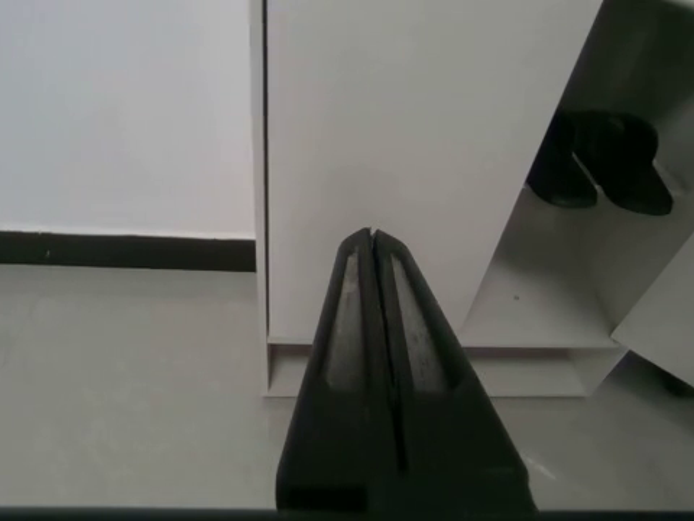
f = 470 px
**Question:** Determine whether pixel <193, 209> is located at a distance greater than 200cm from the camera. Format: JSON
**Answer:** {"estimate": false}

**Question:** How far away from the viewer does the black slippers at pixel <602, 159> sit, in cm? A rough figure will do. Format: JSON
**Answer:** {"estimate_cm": 56}

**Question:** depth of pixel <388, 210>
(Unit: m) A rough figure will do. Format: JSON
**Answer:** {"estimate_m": 0.44}

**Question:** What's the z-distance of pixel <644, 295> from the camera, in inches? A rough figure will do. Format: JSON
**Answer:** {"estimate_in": 23}

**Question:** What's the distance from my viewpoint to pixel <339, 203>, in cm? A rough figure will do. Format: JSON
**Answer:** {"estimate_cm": 42}

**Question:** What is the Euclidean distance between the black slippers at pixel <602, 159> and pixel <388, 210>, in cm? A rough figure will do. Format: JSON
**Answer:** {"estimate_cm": 30}

